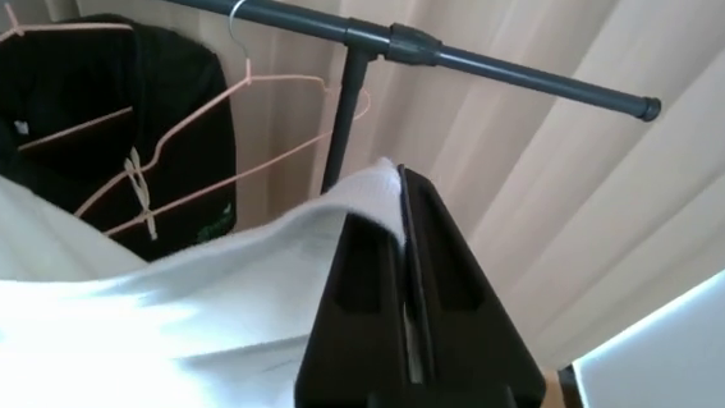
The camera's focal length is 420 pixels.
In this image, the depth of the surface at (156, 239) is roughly 70.4 centimeters.
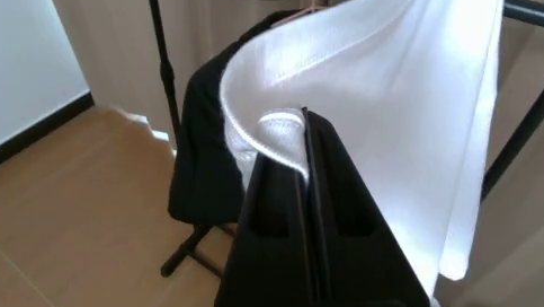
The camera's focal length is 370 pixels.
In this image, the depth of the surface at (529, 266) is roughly 99.4 centimeters.
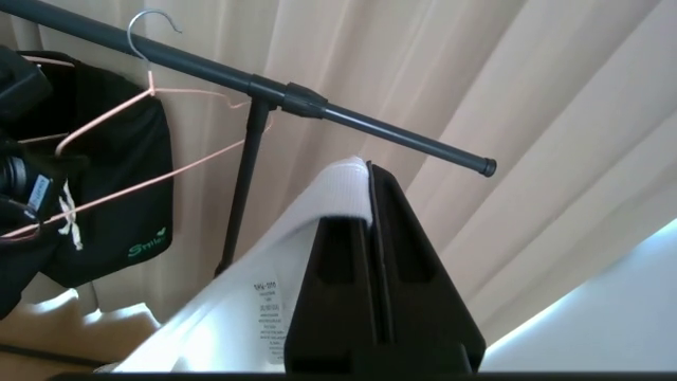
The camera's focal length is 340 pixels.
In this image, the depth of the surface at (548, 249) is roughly 93.5 centimeters.
